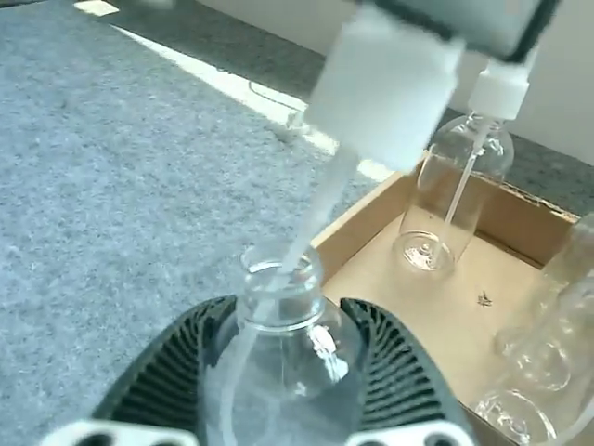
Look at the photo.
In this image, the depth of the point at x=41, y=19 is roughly 20 inches.
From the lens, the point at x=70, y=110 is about 14 inches away.
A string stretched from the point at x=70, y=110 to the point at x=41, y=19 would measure 9 inches.
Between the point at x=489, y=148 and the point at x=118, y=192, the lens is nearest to the point at x=489, y=148.
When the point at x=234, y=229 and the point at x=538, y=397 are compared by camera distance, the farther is the point at x=234, y=229.
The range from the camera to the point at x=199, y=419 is 3 inches.
